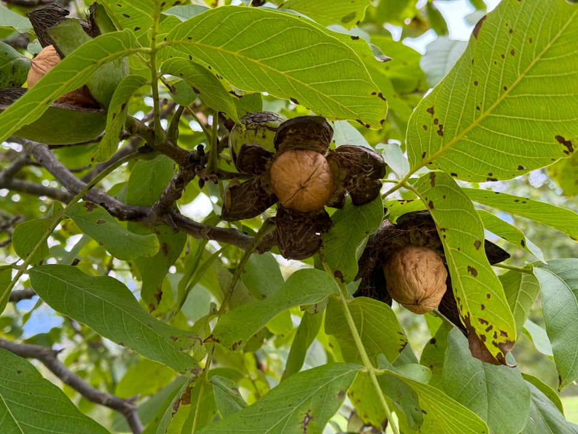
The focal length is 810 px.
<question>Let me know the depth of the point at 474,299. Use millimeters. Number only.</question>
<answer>409</answer>
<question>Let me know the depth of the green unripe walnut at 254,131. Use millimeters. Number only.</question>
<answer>455</answer>
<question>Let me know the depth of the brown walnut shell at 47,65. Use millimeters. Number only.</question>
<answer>442</answer>
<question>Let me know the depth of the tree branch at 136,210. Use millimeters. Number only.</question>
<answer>546</answer>
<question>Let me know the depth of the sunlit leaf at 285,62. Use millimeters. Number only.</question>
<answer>396</answer>
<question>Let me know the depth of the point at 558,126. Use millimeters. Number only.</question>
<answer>401</answer>
